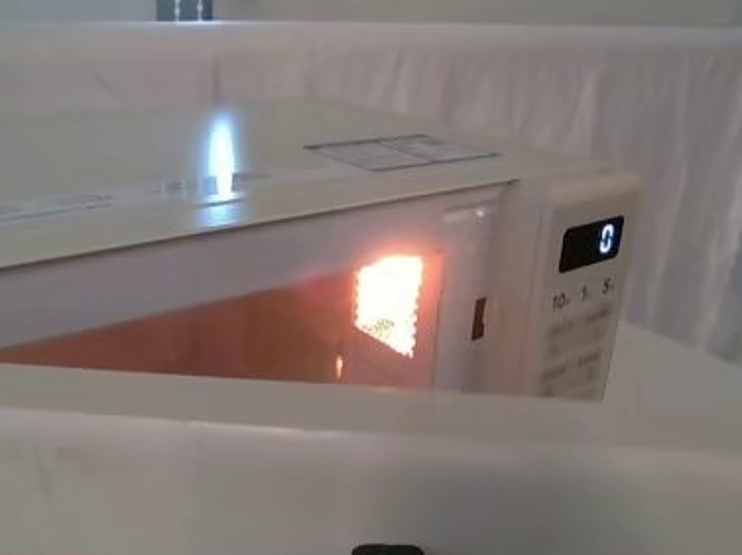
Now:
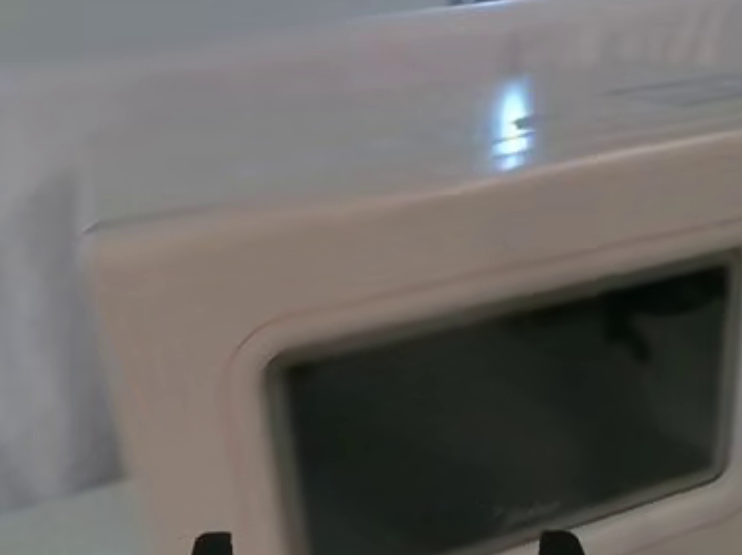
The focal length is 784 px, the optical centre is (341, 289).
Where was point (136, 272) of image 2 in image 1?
out of view
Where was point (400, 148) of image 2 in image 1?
[69, 209]
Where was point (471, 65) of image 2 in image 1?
[172, 88]
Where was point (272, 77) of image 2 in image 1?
out of view
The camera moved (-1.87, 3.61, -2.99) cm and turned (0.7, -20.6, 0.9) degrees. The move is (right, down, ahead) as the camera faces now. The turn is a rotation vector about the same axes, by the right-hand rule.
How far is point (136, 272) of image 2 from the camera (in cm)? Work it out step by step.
Same point in image 1: out of view, so can't triangulate
Estimated depth ≈ 25.7 cm
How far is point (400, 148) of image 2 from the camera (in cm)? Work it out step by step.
Same point in image 1: (69, 209)
Lens distortion: small
Corrected for the turn = (69, 209) rotated by (-0.7, 20.6, -0.9) degrees = (360, 225)
Parallax in y = 225 − 148 = 77 px
Pixels from centre = 225 − 289 = -64 px
Depth = (focal length × move down − pixels from centre × move ahead) ÷ parallax = (784 × 3.61 − (-64) × (-2.99)) ÷ 77 = (2830.24 − 191.36) ÷ 77 = 2638.88 ÷ 77 = 34.3 cm
